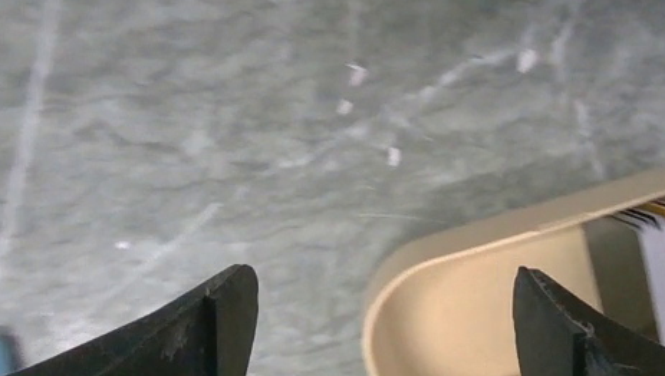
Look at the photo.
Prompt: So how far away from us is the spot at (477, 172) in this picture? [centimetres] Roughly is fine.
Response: Around 29 cm.

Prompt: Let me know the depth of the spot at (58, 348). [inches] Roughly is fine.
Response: Around 12 in.

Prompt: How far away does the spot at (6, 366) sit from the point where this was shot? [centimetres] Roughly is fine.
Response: Around 30 cm.

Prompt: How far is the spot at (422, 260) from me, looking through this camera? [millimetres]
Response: Around 258 mm.

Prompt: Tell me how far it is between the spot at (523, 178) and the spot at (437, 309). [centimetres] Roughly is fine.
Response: Around 8 cm.

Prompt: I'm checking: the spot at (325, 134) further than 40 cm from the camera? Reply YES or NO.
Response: NO.

